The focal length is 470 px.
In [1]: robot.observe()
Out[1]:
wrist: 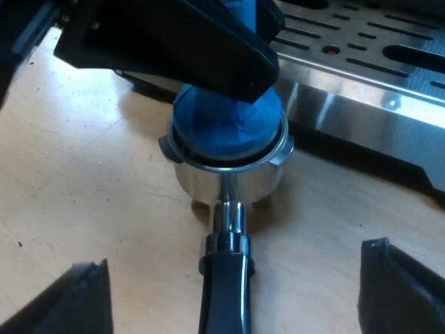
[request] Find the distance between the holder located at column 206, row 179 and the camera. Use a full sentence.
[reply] The camera is 0.219 meters from the holder located at column 206, row 179.
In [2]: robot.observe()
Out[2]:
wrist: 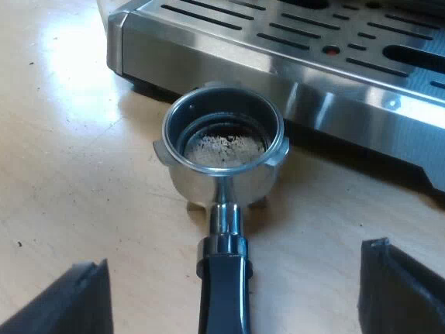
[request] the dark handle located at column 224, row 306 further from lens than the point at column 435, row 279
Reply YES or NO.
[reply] YES
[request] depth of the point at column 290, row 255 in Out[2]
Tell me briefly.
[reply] Looks like 0.250 meters.
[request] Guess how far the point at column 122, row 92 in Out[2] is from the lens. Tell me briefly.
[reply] Estimated at 0.366 meters.
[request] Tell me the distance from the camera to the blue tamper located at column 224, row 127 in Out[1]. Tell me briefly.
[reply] 0.210 meters.
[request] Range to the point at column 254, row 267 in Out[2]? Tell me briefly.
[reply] 0.246 meters.
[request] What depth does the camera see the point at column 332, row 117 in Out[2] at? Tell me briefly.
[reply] I'd say 0.274 meters.
